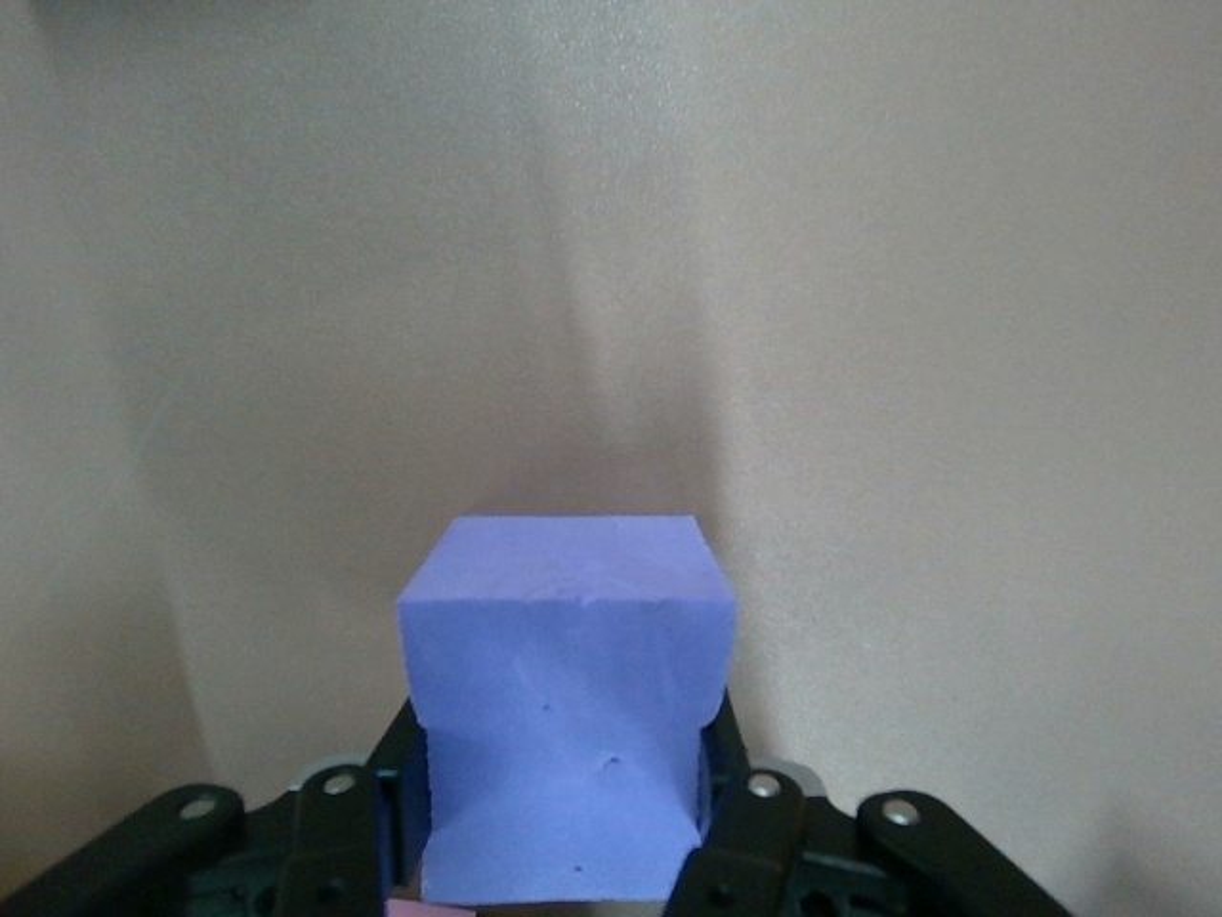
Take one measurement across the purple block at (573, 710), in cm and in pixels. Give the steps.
Actual size ≈ 5.3 cm
Endpoints: (416, 712), (716, 709)
Size in the image = √((716 - 416)² + (712 - 709)²) = 300 px
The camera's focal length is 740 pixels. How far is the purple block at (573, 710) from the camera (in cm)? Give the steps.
Distance = focal length · actual size / size in the image = 740 · 5.3 / 300 = 13.1 cm
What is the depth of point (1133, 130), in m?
0.178
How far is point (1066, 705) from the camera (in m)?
0.203
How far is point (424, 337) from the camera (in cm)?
17.8
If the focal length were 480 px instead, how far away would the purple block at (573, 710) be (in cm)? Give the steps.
Distance = focal length · actual size / size in the image = 480 · 5.3 / 300 = 8.5 cm
